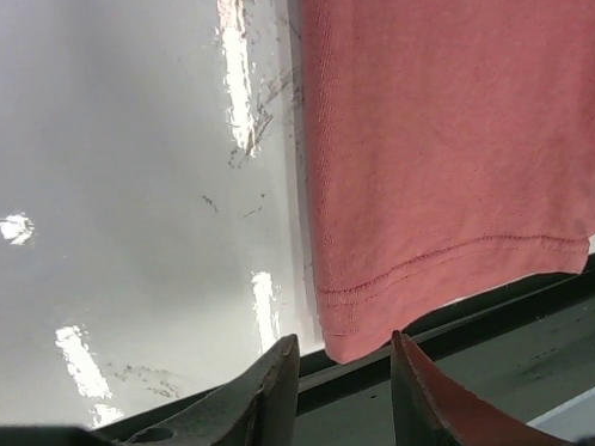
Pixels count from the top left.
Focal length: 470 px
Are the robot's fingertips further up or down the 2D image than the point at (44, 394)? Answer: Up
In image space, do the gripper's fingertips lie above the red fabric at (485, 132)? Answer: No
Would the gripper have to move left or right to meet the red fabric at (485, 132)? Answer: Right
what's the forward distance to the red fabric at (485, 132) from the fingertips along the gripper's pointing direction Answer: Roughly 7.0 centimeters
